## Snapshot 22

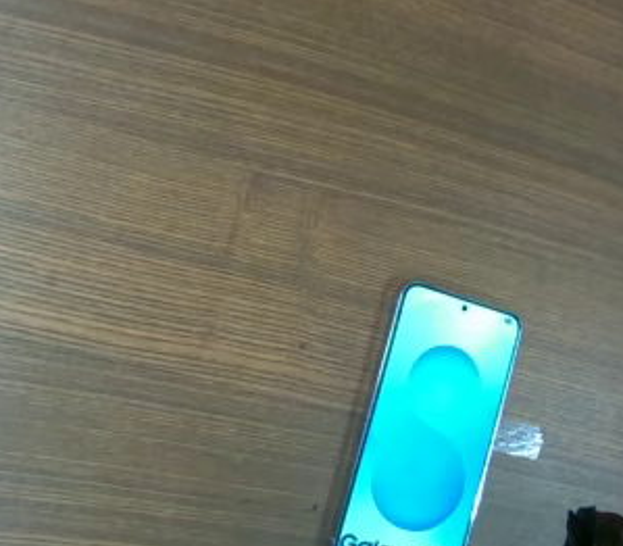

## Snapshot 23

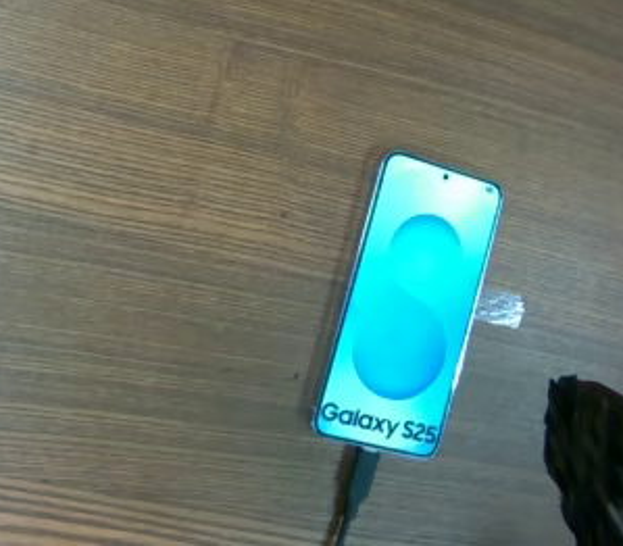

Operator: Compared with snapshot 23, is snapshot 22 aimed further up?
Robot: yes
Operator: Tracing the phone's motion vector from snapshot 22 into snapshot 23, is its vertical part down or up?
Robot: up
